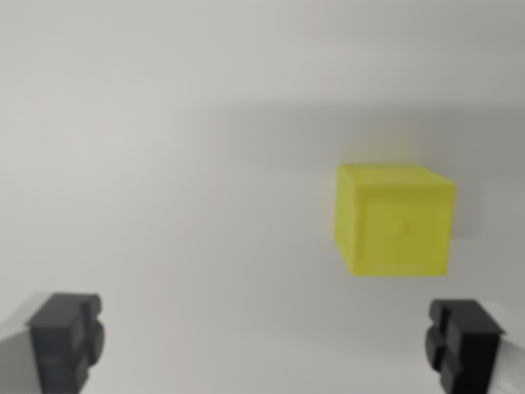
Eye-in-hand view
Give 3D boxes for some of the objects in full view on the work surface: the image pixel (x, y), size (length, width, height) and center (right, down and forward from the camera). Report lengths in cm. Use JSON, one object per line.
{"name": "yellow cube", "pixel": [391, 220], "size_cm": [5.7, 5.5, 5.2], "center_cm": [7.5, 1.1, 25.1]}

